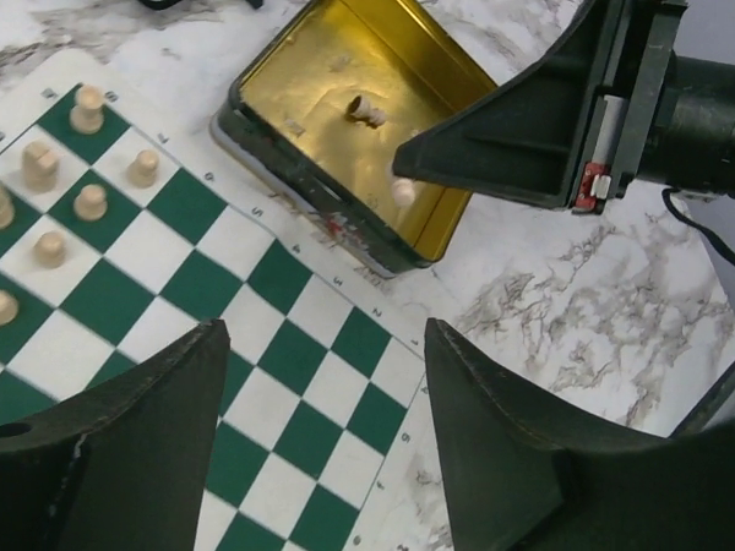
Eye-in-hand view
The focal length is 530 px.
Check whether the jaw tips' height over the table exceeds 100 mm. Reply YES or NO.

YES

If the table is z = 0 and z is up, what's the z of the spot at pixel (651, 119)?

Its height is 211 mm.

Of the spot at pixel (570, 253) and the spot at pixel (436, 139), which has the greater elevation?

It's the spot at pixel (436, 139).

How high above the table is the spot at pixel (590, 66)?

It's 197 mm up.

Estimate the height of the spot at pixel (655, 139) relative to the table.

Its height is 205 mm.

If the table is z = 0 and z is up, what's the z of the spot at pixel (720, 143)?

Its height is 221 mm.

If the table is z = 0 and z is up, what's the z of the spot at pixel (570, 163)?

Its height is 180 mm.

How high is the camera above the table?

The camera is at 321 mm.

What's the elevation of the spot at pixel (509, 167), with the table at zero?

Its height is 159 mm.

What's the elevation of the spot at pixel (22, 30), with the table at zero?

Its height is 0 mm.

